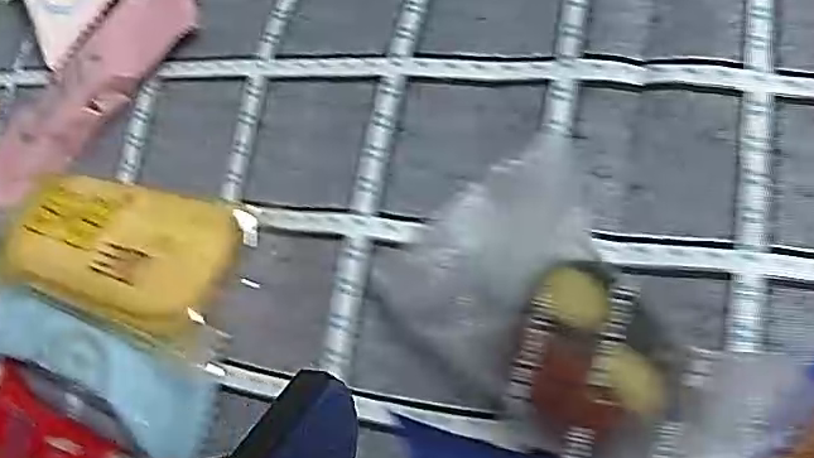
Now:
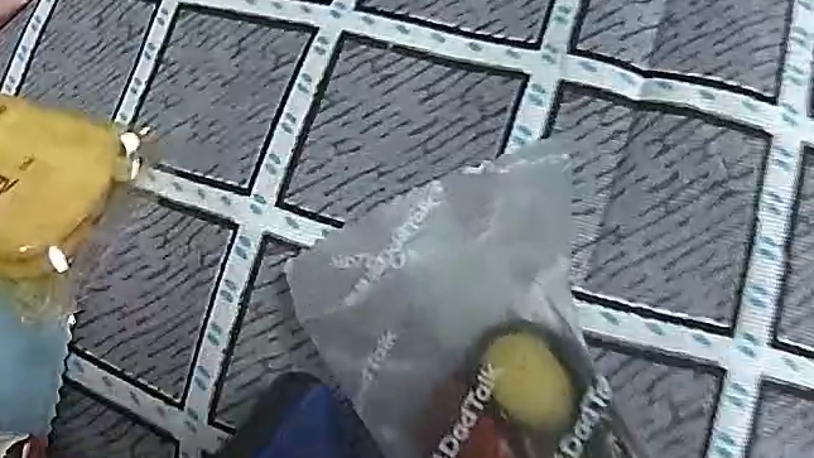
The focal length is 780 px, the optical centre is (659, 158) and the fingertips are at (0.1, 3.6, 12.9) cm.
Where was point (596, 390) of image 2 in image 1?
[620, 289]
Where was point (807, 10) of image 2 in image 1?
out of view
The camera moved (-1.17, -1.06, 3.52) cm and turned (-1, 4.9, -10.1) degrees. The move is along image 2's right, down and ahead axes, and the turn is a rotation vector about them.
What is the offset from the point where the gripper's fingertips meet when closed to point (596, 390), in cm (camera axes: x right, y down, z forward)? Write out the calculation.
Same point in image 1: (620, 289)
Lens distortion: small
Without the rotation = (620, 289) rotated by (1, -4.9, 10.1) degrees = (532, 261)
Shift in y = 261 - 390 = -129 px
Pixels from centre = 261 - 158 = 103 px
Depth = (focal length × move down - pixels from centre × move ahead) / shift = (780 × (-1.06) - 103 × 3.52) / (-129) = (-826.8 - 362.56) / (-129) = -1189.36 / (-129) = 9.2 cm
Right of the camera = (x - centre x) × depth / focal length = (596 - 659) × 9.2 / 780 = -0.7 cm
Down from the camera = (y - centre y) × depth / focal length = (390 - 158) × 9.2 / 780 = 2.7 cm
Offset = (right, down, depth) - fingertips = (-0.7, 2.7, 9.2) - (0.1, 3.6, 12.9) = (-0.8, -0.9, -3.7) cm
Between the fingers? maybe
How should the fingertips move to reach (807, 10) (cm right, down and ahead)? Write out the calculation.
Same point in image 1: out of view, so can't triangulate
Estimated depth ≈ 13.6 cm
Right of the camera = (x - centre x) × depth / focal length = (807 - 659) × 13.6 / 780 = 2.6 cm
Down from the camera = (y - centre y) × depth / focal length = (10 - 158) × 13.6 / 780 = -2.6 cm
Offset = (right, down, depth) - fingertips = (2.6, -2.6, 13.6) - (0.1, 3.6, 12.9) = (2.5, -6.2, 0.7) cm
Between the fingers? no
